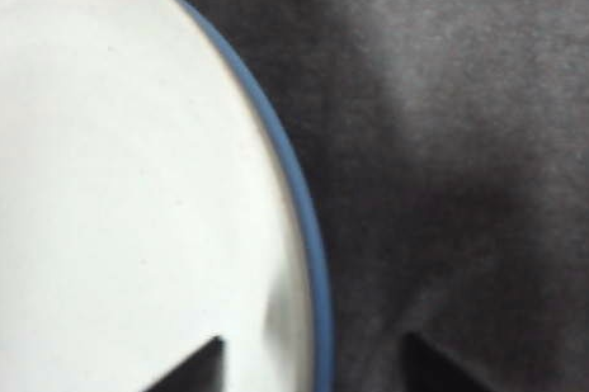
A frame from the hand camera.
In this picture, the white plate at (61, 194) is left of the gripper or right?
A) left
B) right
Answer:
A
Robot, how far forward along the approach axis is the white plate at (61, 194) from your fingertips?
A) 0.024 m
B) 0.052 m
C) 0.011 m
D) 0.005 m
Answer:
B
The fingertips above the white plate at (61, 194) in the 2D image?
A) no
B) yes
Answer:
A
